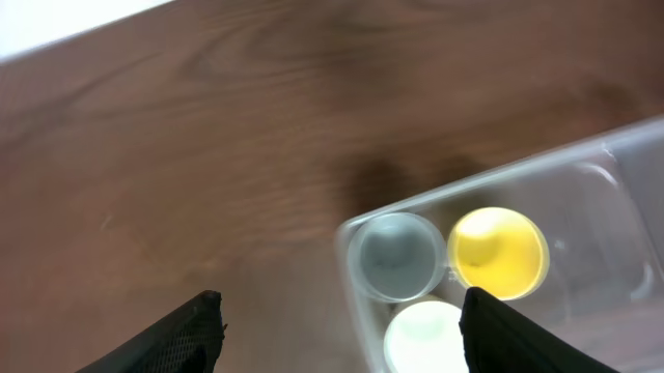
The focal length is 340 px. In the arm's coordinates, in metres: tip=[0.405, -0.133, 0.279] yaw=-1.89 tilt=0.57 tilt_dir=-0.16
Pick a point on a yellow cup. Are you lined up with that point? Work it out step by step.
Yellow cup: at (496, 245)
Where the gripper would land: (356, 251)
Error right in the image ≈ 0.125 m
Error up in the image ≈ 0.007 m
Image right, in the arm's axes = (cos(yaw), sin(yaw)) = (cos(-1.89), sin(-1.89)) = (-0.314, -0.949)
Image up, in the arm's axes = (-sin(yaw), cos(yaw)) = (0.949, -0.314)
Move = error right * image right + error up * image up = 0.125 * (-0.314, -0.949) + 0.007 * (0.949, -0.314) = (-0.033, -0.121) m
Goal = tip + move = (0.405, -0.133) + (-0.033, -0.121) = (0.372, -0.254) m
Length of the move = sqrt((-0.033)^2 + (-0.121)^2) = 0.125 m
Lined up (within 0.02 m)? 0.125 >= 0.02, so no
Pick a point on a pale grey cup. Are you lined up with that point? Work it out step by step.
Pale grey cup: at (397, 242)
Where the gripper would land: (356, 251)
Error right in the image ≈ 0.038 m
Error up in the image ≈ 0.007 m
Image right, in the arm's axes = (cos(yaw), sin(yaw)) = (cos(-1.89), sin(-1.89)) = (-0.314, -0.949)
Image up, in the arm's axes = (-sin(yaw), cos(yaw)) = (0.949, -0.314)
Move = error right * image right + error up * image up = 0.038 * (-0.314, -0.949) + 0.007 * (0.949, -0.314) = (-0.005, -0.038) m
Goal = tip + move = (0.405, -0.133) + (-0.005, -0.038) = (0.400, -0.171) m
Length of the move = sqrt((-0.005)^2 + (-0.038)^2) = 0.038 m
Lined up (within 0.02 m)? 0.038 >= 0.02, so no
